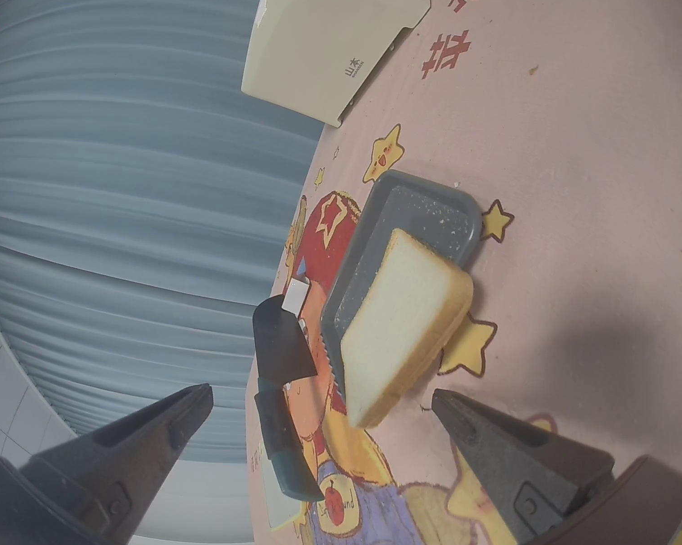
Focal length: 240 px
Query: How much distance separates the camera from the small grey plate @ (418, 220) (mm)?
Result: 139 mm
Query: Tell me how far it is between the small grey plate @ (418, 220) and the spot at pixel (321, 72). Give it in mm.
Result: 240 mm
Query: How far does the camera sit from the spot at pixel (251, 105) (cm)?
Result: 71.1 cm
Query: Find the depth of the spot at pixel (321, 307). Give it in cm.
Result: 26.6 cm
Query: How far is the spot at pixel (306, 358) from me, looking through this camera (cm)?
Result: 25.6 cm
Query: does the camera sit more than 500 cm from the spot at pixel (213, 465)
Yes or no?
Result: no
